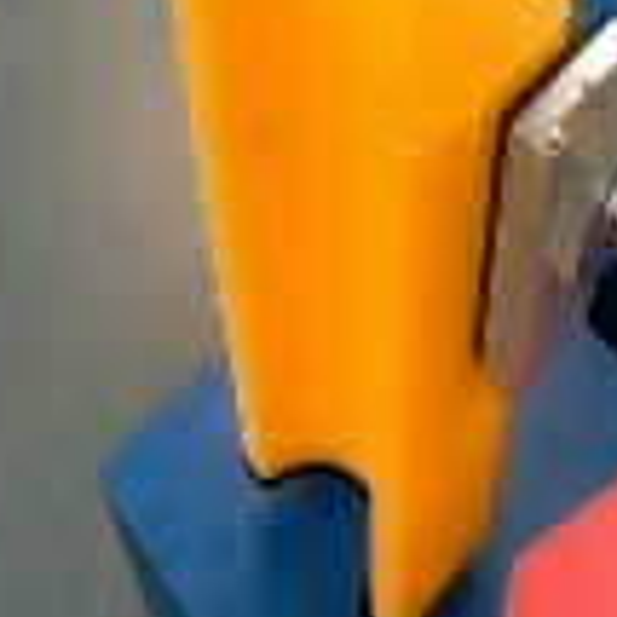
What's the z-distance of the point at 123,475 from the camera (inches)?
8.3
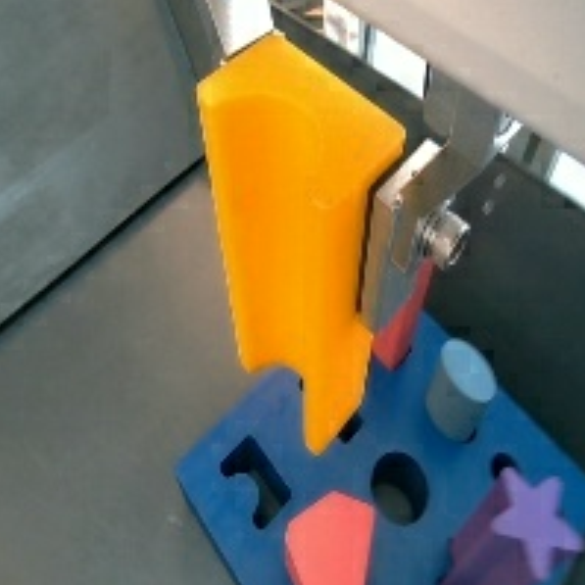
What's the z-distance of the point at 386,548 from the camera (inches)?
12.3
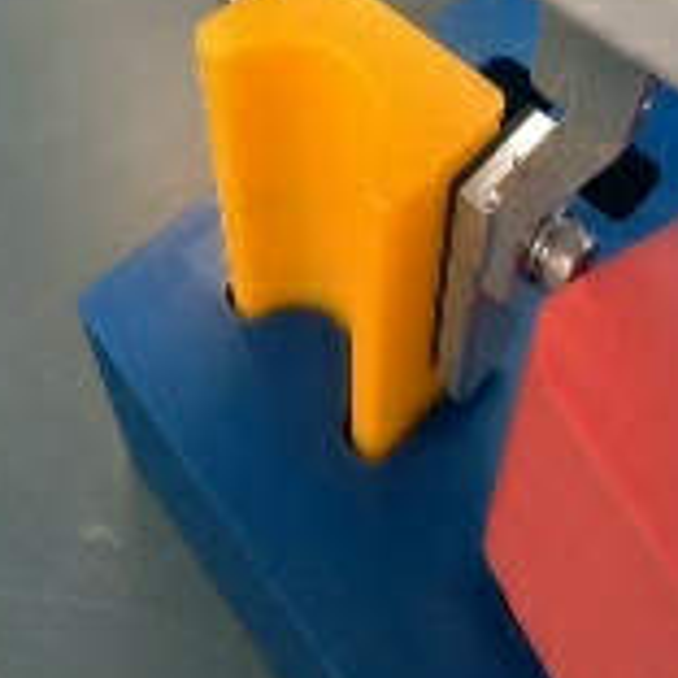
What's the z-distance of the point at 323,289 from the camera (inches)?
6.0
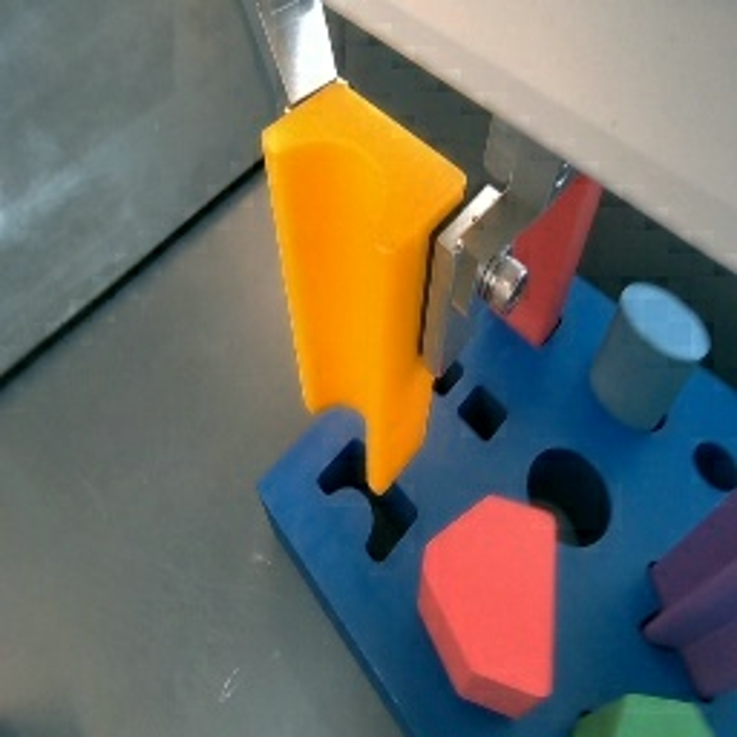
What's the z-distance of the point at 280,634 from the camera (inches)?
10.3
